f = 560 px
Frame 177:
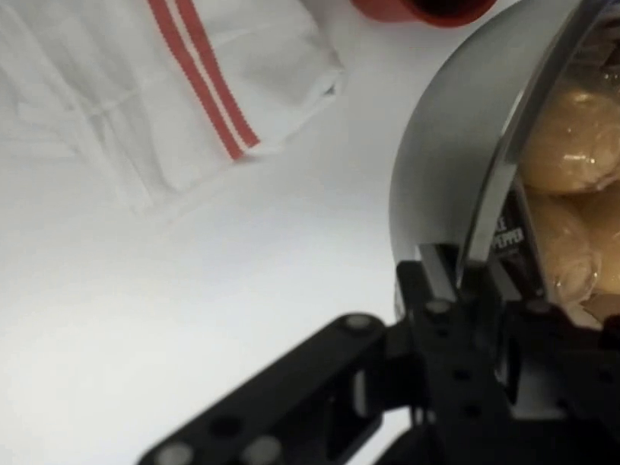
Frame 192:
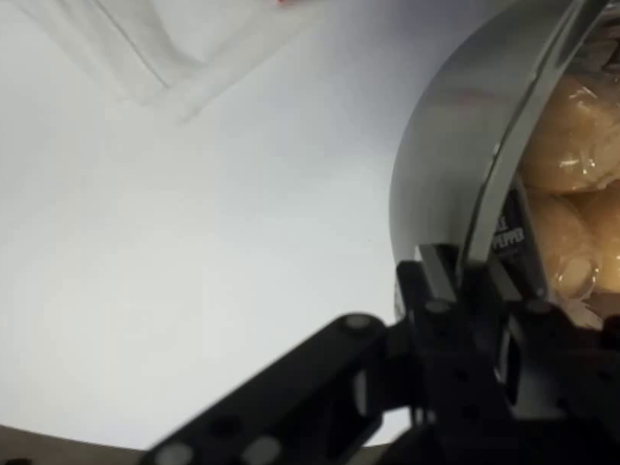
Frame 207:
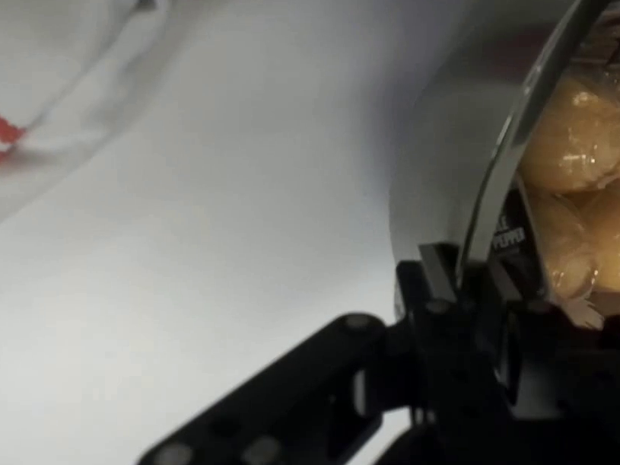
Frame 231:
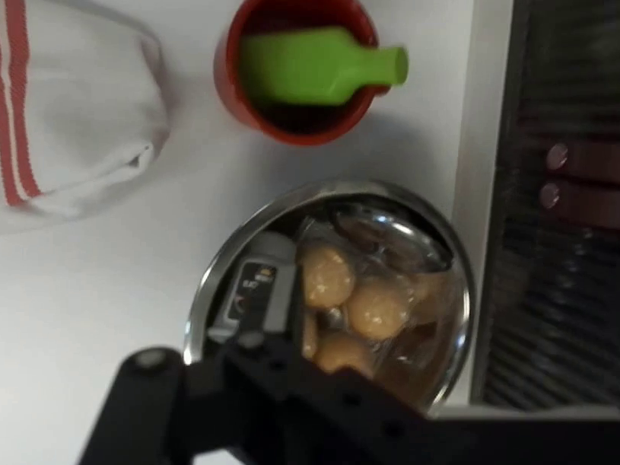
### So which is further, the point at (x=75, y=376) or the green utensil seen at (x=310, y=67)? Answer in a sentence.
The farther one is the point at (x=75, y=376).

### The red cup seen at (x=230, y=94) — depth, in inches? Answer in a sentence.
It's 12.3 in away.

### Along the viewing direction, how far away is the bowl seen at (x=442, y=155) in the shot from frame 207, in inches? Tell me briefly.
6.6 in.

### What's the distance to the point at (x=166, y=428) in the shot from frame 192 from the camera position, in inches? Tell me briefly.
Roughly 14.2 in from the viewpoint.

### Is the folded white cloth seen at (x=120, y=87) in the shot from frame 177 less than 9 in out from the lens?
no

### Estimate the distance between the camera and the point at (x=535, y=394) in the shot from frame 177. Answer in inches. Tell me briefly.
Depth: 4.4 in.

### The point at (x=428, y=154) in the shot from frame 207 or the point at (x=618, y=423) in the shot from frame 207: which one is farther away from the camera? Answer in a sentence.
The point at (x=428, y=154) in the shot from frame 207 sits farther back.

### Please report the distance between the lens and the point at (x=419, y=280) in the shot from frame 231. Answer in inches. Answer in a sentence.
It's roughly 13.2 in from the lens.

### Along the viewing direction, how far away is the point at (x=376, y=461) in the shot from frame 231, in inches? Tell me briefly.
3.2 in, roughly.

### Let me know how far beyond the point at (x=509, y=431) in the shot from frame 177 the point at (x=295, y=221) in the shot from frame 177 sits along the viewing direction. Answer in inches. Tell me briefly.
About 12.8 in.

